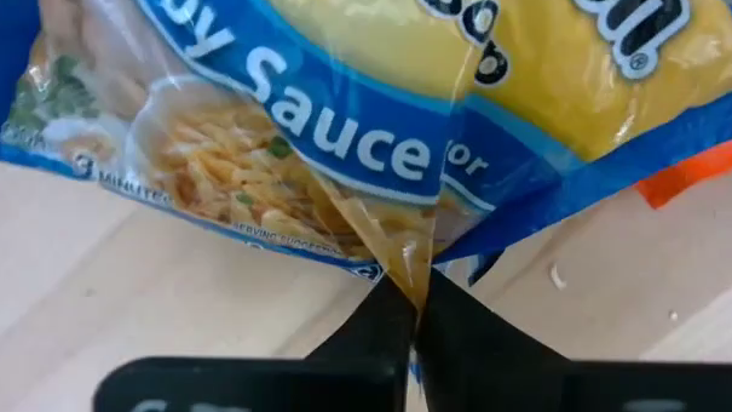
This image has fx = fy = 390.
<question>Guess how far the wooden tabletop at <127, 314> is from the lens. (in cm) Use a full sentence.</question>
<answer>The distance between the camera and the wooden tabletop at <127, 314> comes out to 12.6 centimetres.</answer>
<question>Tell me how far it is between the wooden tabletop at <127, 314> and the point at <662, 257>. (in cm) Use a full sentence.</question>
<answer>The actual distance between the wooden tabletop at <127, 314> and the point at <662, 257> is close to 17.2 centimetres.</answer>
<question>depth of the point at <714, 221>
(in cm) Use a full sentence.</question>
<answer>Looking through the camera, the point at <714, 221> is about 12.0 centimetres away.</answer>
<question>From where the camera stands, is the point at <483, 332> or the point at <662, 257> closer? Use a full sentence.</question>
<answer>Of the point at <662, 257> and the point at <483, 332>, the one nearer the lens is the point at <483, 332>.</answer>
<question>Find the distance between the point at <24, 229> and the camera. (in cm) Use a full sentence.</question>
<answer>Along the camera's viewing axis, the point at <24, 229> is 12.2 centimetres out.</answer>
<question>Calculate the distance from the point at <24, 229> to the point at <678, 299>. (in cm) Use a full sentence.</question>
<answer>Taking depth into account, the point at <24, 229> and the point at <678, 299> are 20.9 centimetres apart.</answer>
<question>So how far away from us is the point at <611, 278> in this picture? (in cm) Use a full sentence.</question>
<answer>Measured from the camera, the point at <611, 278> is 12.3 centimetres away.</answer>
